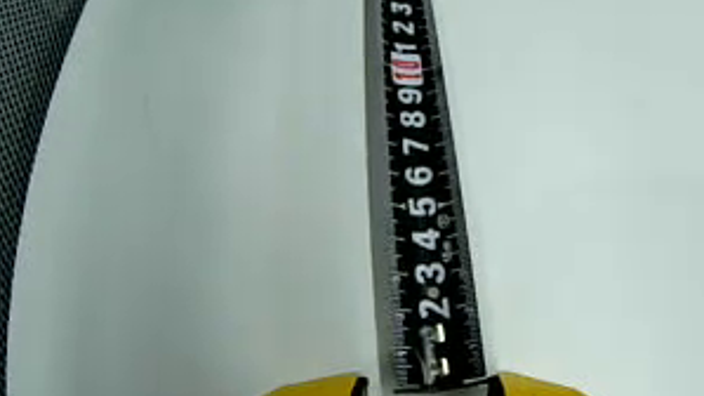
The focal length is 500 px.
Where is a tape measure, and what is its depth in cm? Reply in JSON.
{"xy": [424, 269], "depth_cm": 14.1}
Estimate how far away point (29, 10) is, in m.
0.20
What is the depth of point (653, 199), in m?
0.16
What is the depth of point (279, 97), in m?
0.18
